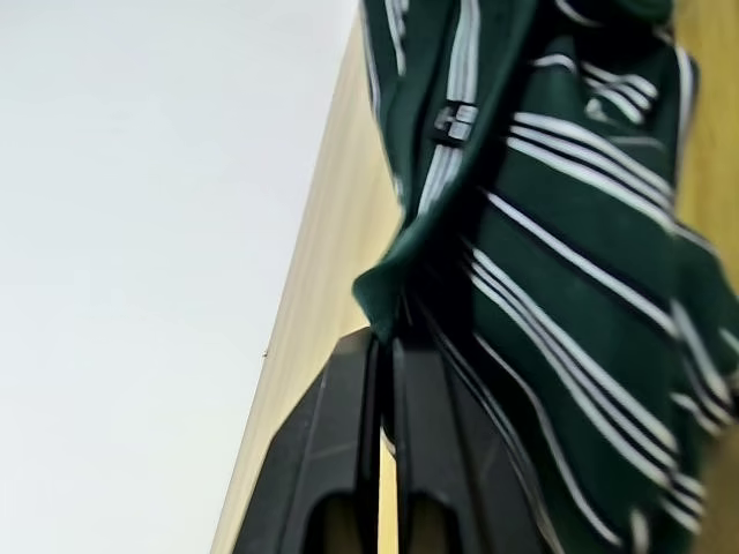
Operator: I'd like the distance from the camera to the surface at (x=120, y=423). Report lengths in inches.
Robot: 25.2 in
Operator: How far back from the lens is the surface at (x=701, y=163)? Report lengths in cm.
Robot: 10.3 cm
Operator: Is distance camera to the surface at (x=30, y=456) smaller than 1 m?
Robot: yes
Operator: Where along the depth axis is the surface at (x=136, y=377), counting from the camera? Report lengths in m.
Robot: 0.653 m
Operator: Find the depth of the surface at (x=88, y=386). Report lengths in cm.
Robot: 62.1 cm
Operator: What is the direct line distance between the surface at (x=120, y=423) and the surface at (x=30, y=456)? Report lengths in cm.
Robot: 13.6 cm
